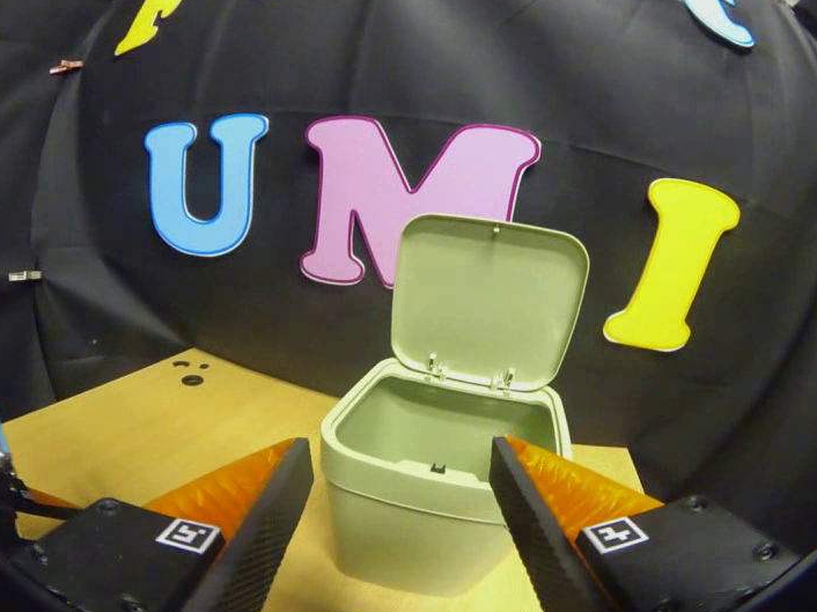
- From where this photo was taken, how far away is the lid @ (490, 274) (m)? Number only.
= 0.350
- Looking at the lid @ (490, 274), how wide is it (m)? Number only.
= 0.187
